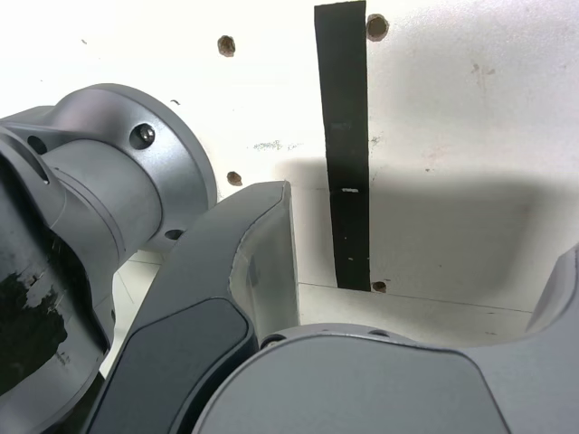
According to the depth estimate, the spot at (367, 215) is 181 millimeters from the camera.
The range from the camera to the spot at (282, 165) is 179 millimeters.
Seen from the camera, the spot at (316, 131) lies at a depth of 164 millimeters.
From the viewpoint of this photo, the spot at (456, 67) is 133 millimeters away.
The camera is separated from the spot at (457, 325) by 204 millimeters.
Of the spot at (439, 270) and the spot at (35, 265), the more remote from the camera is the spot at (439, 270).
